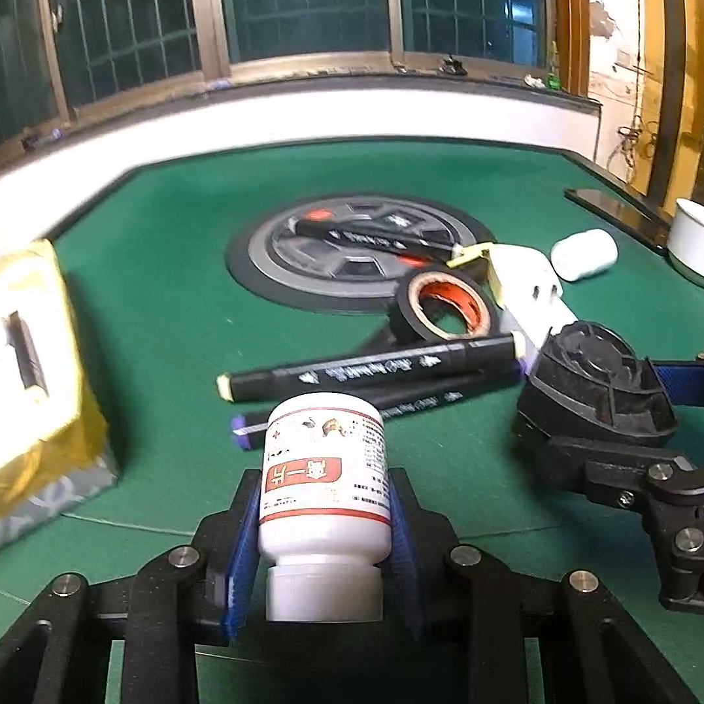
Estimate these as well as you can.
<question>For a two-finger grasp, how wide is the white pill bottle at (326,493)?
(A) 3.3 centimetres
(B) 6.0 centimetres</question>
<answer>A</answer>
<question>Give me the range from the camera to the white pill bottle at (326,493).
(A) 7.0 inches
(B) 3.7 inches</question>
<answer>B</answer>
